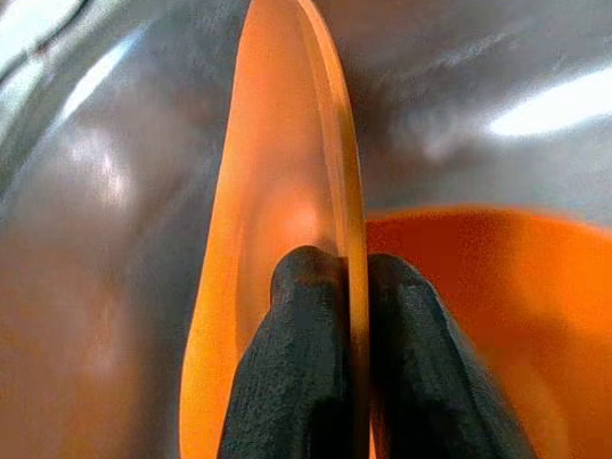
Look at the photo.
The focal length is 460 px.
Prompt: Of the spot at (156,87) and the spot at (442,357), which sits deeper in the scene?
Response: The spot at (156,87) is further.

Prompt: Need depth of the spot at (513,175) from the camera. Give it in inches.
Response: It's roughly 9.9 inches from the lens.

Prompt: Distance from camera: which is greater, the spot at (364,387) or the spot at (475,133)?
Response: I think the spot at (475,133).

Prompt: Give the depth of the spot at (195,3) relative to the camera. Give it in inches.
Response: I'd say 9.2 inches.

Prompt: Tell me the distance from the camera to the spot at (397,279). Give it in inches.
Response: 2.9 inches or so.

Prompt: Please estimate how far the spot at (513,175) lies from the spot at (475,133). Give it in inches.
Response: Estimated: 1.4 inches.

